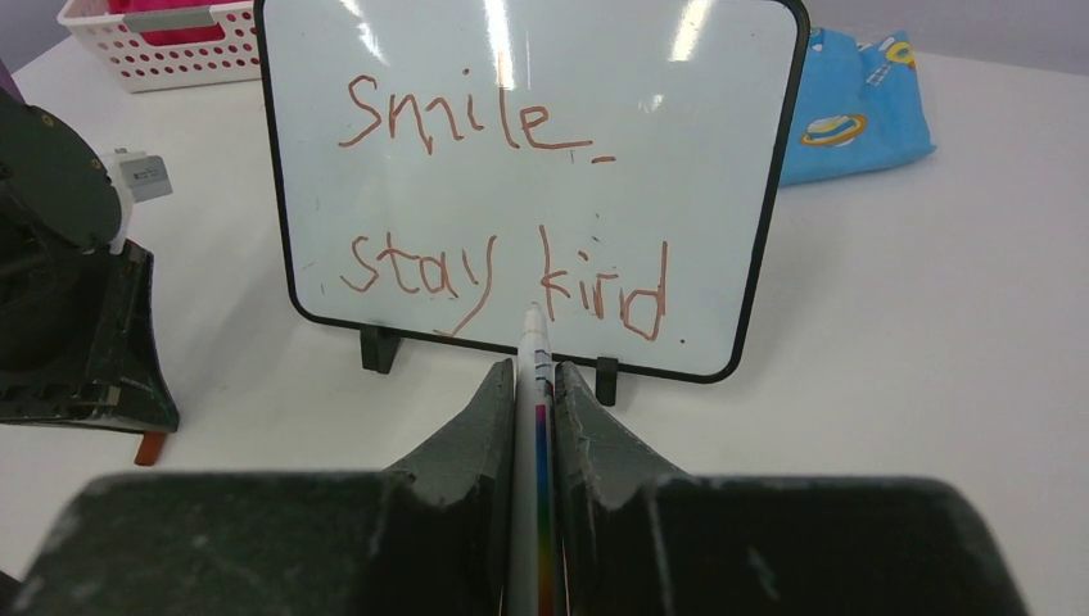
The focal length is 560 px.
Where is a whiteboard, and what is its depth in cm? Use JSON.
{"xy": [527, 146], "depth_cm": 30.4}
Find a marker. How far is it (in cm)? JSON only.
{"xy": [542, 546], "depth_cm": 9.4}
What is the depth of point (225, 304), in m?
0.42
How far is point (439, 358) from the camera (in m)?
0.38
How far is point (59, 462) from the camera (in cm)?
35.7
